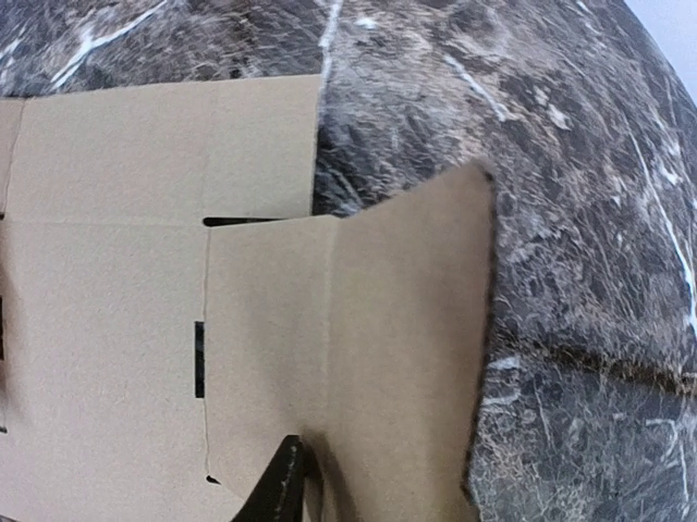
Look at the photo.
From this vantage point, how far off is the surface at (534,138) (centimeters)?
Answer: Close to 16.0 cm.
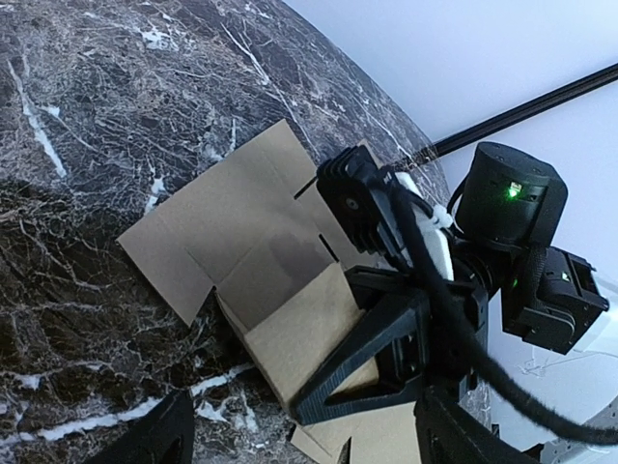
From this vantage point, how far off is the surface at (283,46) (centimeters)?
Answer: Close to 35.6 cm.
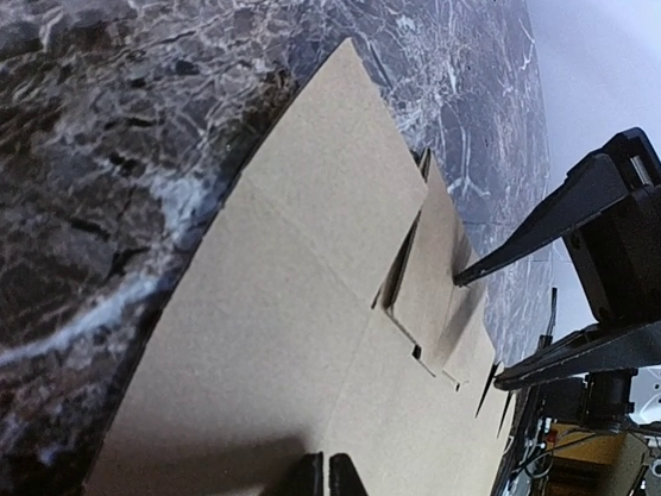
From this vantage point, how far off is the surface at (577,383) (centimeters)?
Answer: Close to 45.4 cm.
